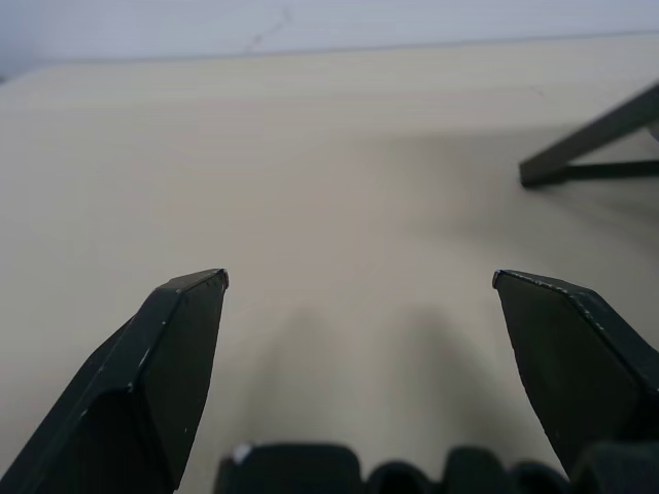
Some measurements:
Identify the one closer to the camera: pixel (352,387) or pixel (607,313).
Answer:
pixel (607,313)
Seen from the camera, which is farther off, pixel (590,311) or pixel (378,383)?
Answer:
pixel (378,383)
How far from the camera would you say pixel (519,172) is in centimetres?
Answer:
roughly 20.6 centimeters
